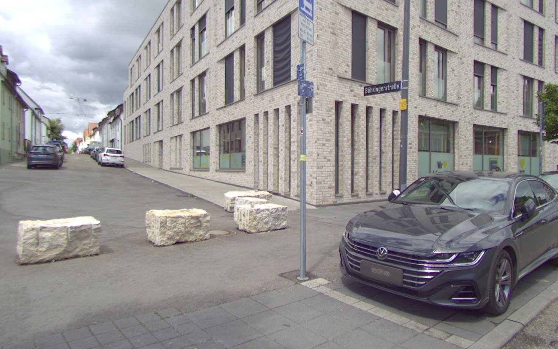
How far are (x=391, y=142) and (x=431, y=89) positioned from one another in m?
4.47

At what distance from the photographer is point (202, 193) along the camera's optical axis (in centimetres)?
1349

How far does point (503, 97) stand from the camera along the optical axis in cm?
2173

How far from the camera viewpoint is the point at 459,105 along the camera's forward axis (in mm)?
18779

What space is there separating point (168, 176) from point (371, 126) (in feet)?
39.2

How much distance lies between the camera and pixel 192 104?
81.4ft

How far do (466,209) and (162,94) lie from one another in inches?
1203

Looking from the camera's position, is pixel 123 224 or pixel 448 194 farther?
pixel 123 224

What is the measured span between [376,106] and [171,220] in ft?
34.1

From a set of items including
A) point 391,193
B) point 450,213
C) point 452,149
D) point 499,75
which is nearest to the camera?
point 450,213

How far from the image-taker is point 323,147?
41.1 ft

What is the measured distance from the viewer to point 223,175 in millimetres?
19736

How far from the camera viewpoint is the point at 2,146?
88.8 feet

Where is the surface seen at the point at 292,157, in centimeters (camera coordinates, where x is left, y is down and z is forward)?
(-51, -60, 1375)

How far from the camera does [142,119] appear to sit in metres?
39.8

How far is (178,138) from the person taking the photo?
90.6ft

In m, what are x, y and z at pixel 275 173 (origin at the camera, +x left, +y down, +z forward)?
(0.16, -0.02, 15.04)

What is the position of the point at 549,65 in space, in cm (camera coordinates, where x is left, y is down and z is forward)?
(-1811, -700, 2502)

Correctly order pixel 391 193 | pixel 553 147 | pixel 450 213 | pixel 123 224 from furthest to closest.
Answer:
pixel 553 147
pixel 123 224
pixel 391 193
pixel 450 213

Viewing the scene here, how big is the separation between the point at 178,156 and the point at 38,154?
9006 mm

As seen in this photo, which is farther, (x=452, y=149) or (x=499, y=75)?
(x=499, y=75)

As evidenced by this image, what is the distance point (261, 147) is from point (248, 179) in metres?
1.91

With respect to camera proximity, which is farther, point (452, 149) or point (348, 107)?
point (452, 149)
